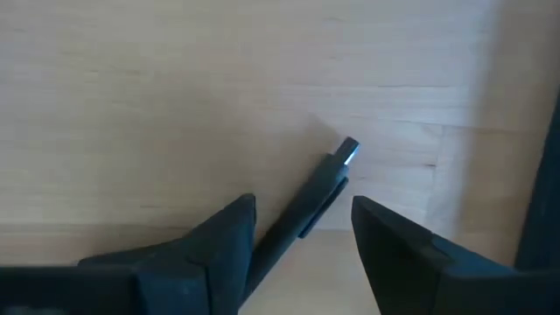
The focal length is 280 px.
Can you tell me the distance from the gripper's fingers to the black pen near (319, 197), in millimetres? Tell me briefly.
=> 16 millimetres, roughly.
